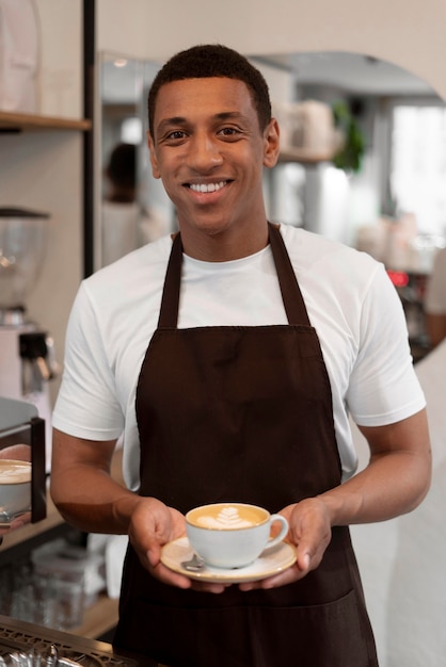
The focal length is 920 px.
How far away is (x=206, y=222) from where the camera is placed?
1.36m

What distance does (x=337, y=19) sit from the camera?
2.28 meters

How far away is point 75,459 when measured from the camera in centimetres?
146

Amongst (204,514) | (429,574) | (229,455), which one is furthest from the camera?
(429,574)

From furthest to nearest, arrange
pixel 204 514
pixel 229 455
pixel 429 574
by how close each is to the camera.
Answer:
pixel 429 574, pixel 229 455, pixel 204 514

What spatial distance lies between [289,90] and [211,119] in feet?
3.75

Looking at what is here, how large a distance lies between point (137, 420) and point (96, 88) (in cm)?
129

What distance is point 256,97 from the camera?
1.40 m

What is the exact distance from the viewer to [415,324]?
2336 mm

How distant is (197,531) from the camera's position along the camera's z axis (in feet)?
3.68

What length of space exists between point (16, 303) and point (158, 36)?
0.83 metres

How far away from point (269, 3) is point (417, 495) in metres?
1.46

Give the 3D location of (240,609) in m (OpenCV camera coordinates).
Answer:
(0.03, 0.42, 1.40)

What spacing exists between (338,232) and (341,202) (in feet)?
0.26

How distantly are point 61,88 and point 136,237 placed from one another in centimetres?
47

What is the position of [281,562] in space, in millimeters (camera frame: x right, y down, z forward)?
(72, 283, 1143)

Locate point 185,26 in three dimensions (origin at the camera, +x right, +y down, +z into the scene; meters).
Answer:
(-0.10, -0.83, 2.50)

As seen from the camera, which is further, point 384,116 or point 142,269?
point 384,116

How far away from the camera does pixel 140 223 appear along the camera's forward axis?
8.63 ft

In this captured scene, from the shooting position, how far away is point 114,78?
246 centimetres

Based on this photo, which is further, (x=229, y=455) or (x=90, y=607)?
(x=90, y=607)

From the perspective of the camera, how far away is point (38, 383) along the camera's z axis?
220 centimetres

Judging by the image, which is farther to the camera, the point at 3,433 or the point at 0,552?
the point at 0,552
